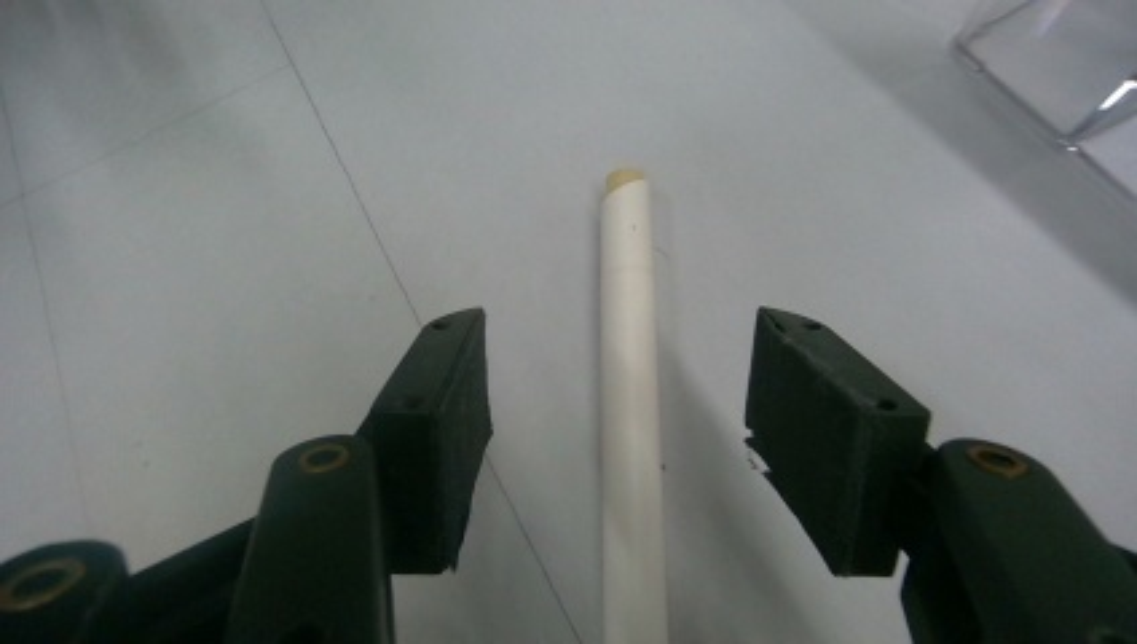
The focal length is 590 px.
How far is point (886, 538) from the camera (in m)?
0.07
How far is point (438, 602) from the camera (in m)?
0.13
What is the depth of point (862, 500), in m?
0.07
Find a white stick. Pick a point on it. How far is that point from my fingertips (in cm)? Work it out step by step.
Where the fingertips would meet: at (613, 355), depth ~ 11.2 cm
White stick: at (631, 403), depth ~ 12.6 cm
Ahead = object depth - fingertip depth = 12.6 - 11.2 = 1.4 cm
Right of the fingertips ~ 0.5 cm
Down from the fingertips ~ 1.1 cm
Straight-line distance = sqrt(ahead**2 + right**2 + down**2) = sqrt(1.4**2 + 0.5**2 + 1.1**2) = 1.8 cm
